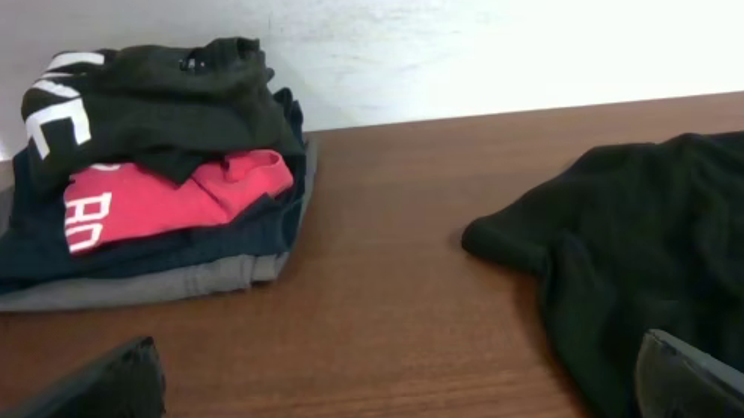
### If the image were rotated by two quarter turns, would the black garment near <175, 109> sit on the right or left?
right

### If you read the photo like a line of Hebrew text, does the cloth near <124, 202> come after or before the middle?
after

